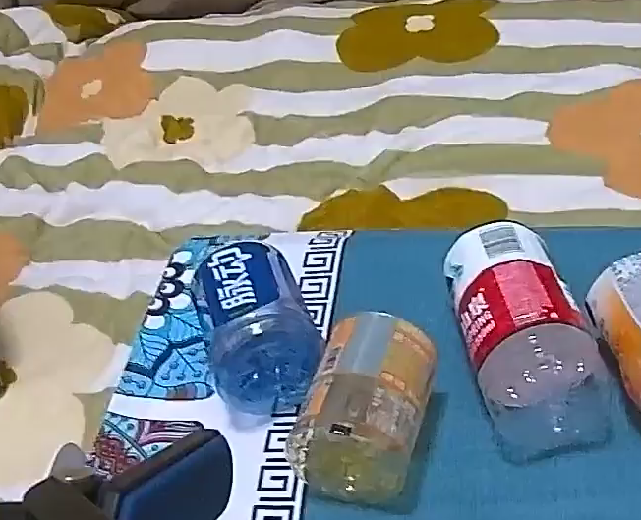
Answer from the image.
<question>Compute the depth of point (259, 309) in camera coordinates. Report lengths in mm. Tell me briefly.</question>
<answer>The range from the camera to point (259, 309) is 381 mm.</answer>
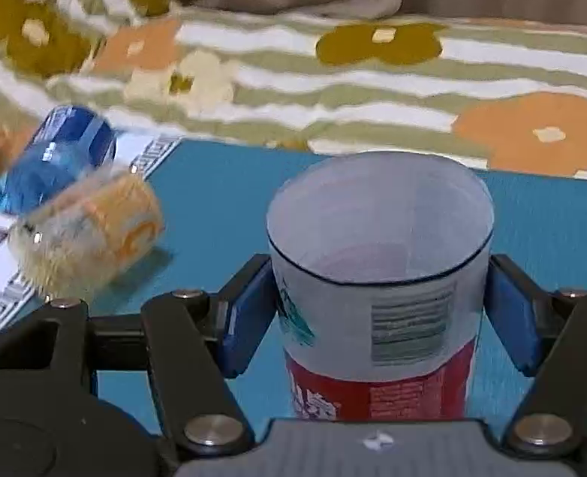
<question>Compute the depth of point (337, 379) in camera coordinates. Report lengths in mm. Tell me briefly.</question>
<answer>The range from the camera to point (337, 379) is 129 mm.</answer>
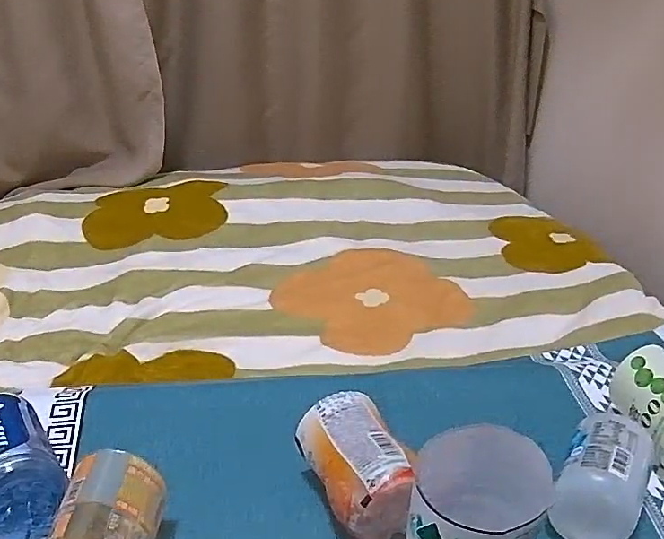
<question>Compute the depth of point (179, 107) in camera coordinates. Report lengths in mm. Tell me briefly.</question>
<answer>The range from the camera to point (179, 107) is 1460 mm.</answer>
